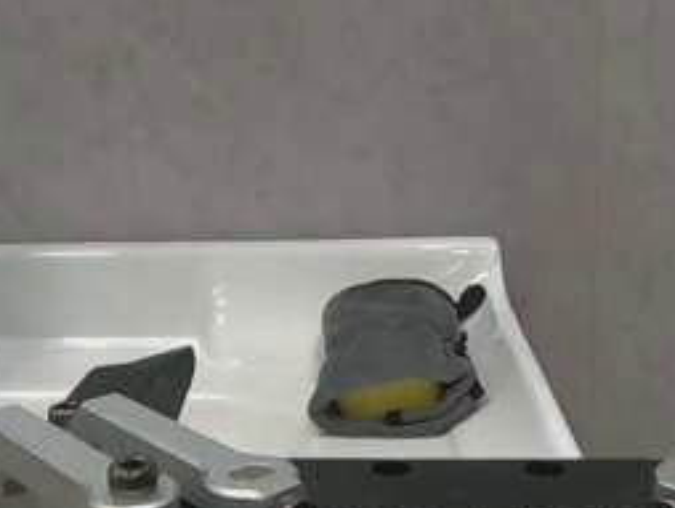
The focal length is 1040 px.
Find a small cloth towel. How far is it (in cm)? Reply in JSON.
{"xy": [389, 333], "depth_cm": 65.4}
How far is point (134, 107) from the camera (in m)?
0.787
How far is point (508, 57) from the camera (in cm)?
80.1
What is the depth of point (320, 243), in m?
0.796
